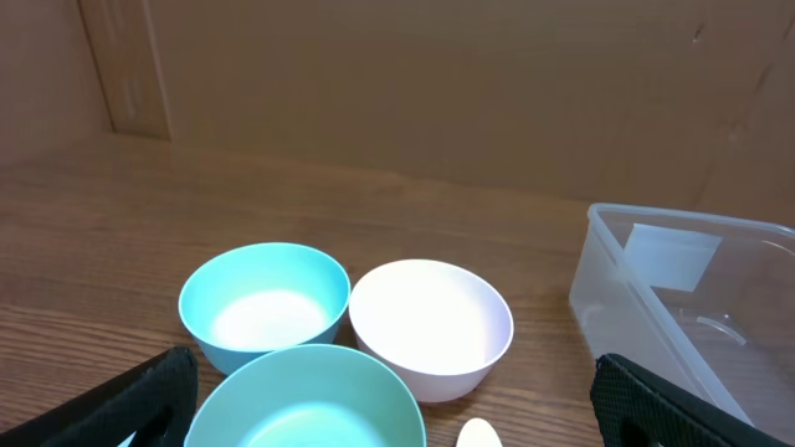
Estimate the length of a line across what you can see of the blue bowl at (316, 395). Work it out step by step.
Actual span ≈ 10.8 cm
Opposite edges: (210, 396), (410, 396)
Span in the image = 410 - 210 = 200 px
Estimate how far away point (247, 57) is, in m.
0.561
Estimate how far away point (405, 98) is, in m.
0.564
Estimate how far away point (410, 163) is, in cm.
61.1
